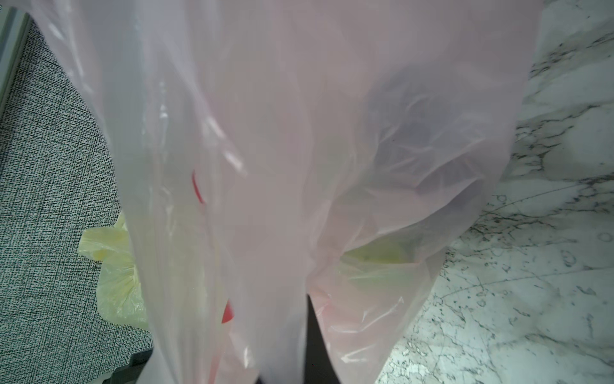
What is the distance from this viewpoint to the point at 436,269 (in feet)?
0.678

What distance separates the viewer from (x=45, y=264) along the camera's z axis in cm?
43.0

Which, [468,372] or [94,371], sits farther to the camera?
[94,371]

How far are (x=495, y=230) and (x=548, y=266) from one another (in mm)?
35

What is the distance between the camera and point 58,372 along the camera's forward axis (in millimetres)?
440

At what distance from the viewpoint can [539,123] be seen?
0.573 ft

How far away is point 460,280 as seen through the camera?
190mm

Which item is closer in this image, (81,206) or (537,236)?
(537,236)

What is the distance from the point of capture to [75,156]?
0.472 metres

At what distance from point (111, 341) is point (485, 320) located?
710 millimetres

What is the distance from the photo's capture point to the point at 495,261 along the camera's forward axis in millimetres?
177

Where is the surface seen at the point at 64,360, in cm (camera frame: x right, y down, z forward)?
(-48.6, 33.8, 44.5)

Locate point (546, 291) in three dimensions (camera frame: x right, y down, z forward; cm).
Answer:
(18.0, 7.1, 15.6)

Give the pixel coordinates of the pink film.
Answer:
[299, 133]

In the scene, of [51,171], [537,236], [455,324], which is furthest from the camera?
[51,171]

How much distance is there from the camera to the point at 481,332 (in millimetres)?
175

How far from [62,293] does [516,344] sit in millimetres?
717

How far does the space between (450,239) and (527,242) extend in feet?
0.164
